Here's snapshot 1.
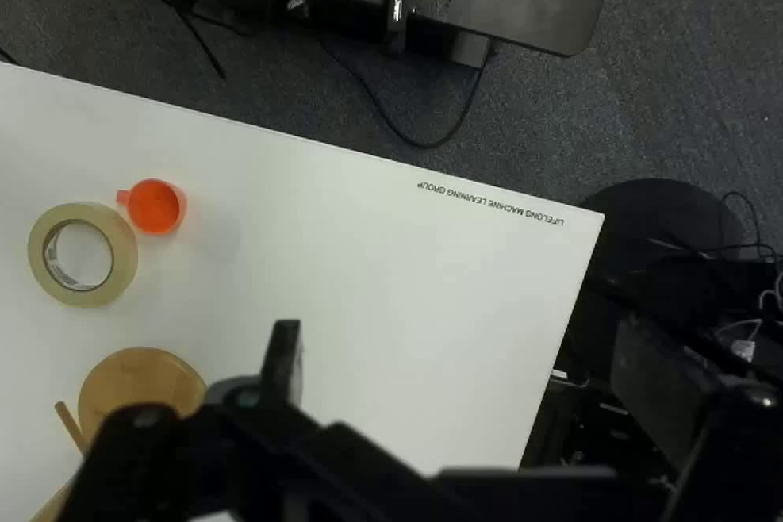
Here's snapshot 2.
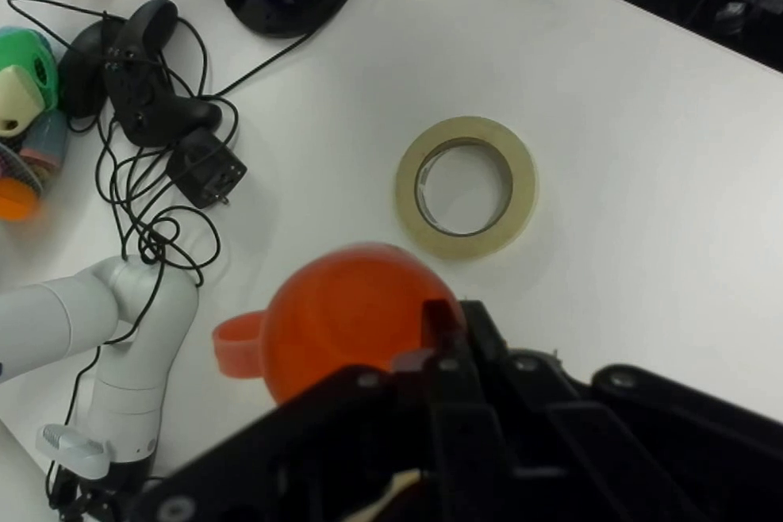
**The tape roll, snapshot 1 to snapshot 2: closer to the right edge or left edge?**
right edge

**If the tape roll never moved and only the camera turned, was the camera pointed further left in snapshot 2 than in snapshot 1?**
yes

